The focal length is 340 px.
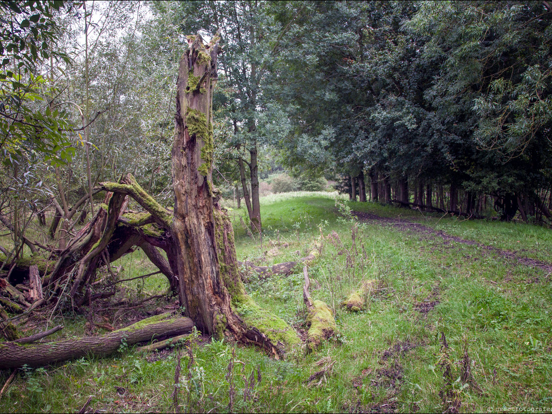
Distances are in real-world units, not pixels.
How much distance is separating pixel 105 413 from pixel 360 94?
1704 centimetres

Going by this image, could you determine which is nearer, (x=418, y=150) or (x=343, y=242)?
(x=343, y=242)

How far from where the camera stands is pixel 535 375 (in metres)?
3.90

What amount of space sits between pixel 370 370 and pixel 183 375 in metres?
2.04

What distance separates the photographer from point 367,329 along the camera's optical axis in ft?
15.8

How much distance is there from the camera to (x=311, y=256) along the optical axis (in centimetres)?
868

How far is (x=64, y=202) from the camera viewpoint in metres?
6.57

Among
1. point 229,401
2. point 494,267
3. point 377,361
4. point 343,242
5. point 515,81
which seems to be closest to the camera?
point 229,401

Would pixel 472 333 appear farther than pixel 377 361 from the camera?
Yes

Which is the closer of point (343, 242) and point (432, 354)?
point (432, 354)

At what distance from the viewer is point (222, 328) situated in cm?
421

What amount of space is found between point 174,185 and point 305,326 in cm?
269

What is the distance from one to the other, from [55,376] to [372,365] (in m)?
3.41

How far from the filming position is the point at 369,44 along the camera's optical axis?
16237mm

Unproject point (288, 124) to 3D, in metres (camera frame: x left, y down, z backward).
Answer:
(-0.51, -3.49, -14.15)

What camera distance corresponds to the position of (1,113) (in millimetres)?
2450

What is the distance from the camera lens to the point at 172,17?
32.0ft

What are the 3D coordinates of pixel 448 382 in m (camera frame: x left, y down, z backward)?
(-1.76, 1.79, -3.50)

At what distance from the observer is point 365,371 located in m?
3.79

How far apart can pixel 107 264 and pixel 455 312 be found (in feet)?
18.2

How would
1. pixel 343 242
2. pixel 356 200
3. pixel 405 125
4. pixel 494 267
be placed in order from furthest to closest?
pixel 356 200 → pixel 405 125 → pixel 343 242 → pixel 494 267

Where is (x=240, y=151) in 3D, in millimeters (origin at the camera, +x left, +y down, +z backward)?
(1559, -2416, -14573)

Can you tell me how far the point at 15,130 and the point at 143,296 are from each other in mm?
3732
